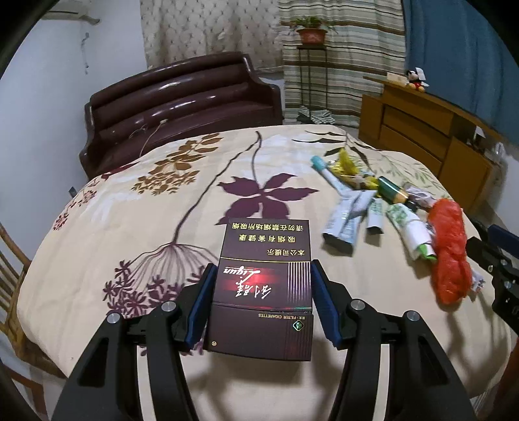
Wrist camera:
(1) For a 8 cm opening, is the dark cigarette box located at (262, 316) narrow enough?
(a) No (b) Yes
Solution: (b) Yes
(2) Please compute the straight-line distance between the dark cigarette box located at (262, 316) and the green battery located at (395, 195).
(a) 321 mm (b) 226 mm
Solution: (b) 226 mm
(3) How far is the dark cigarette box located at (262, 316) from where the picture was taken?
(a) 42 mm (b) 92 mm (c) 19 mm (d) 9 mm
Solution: (b) 92 mm
